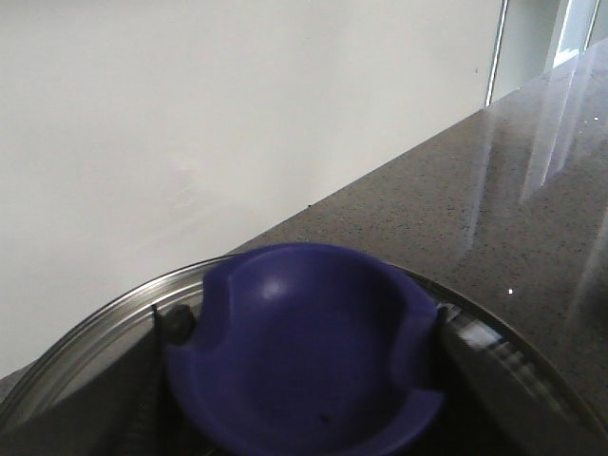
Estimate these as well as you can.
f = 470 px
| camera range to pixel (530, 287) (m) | 0.399 |
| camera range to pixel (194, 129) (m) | 0.367 |
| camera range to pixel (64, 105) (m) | 0.294 |
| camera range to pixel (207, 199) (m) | 0.405 |
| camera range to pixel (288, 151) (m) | 0.451 |
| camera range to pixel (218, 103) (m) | 0.372 |
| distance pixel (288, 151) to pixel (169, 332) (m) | 0.355 |
